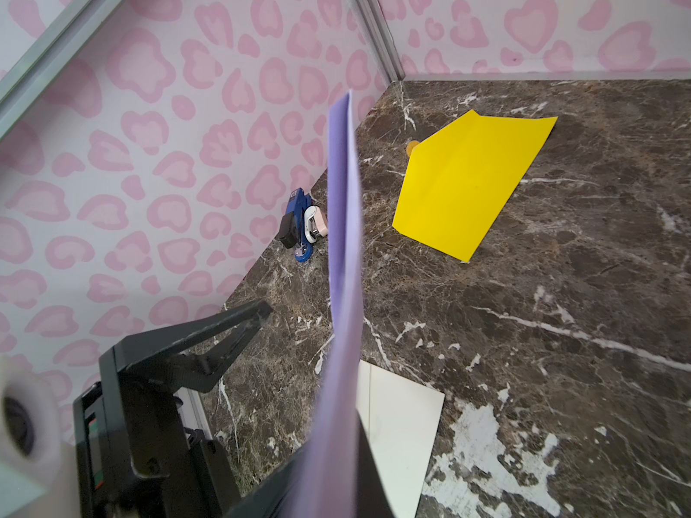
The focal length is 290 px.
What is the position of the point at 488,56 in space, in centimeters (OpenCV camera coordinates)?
(24.3, -32.1, 49.9)

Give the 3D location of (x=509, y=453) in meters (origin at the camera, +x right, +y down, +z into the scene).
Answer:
(0.148, 0.165, 0.265)

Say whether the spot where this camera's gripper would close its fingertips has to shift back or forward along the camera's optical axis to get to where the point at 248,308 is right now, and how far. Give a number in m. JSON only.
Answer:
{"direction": "forward", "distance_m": 0.062}

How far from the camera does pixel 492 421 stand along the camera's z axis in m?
0.28

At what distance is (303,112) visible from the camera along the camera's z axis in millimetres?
588

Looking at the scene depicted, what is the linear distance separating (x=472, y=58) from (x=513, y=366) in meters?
0.49

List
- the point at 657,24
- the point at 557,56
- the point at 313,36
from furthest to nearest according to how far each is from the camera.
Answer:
the point at 313,36 → the point at 557,56 → the point at 657,24

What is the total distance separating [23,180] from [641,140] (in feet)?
2.56

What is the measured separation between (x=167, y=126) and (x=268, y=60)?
0.21m

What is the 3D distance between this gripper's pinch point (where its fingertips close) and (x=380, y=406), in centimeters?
27.1

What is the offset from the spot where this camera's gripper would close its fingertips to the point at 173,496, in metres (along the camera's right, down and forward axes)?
(-0.070, 0.041, 0.024)

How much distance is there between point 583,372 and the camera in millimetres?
265

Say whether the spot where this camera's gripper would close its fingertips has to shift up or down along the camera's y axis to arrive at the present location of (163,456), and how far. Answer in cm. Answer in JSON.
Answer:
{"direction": "down", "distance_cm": 3.0}

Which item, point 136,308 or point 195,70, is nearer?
point 195,70

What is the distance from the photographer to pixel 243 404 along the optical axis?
44.8cm

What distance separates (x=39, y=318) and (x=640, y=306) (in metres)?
0.80

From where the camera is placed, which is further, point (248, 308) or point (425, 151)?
point (425, 151)

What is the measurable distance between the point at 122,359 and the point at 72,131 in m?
0.45

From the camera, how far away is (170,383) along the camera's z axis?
0.15 meters

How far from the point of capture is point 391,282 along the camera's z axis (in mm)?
412

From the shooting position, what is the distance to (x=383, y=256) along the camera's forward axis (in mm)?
439

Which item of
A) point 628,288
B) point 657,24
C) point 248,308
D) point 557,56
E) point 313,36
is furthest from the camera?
point 313,36

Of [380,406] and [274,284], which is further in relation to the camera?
[274,284]

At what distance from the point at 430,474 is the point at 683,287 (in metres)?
0.27

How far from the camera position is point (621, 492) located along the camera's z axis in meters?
0.22

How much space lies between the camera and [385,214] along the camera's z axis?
474 millimetres

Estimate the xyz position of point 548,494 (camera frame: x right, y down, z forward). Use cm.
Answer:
(16.7, 18.0, 24.1)
